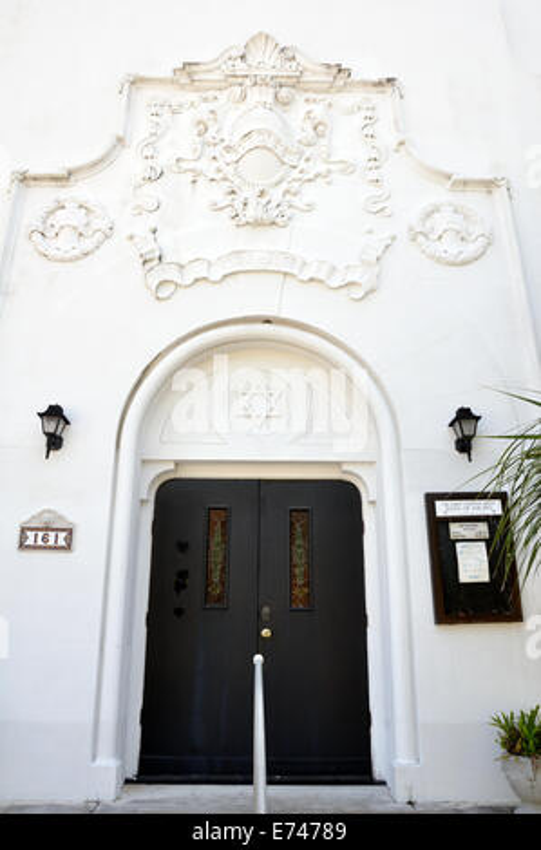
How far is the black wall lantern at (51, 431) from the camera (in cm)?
430.9
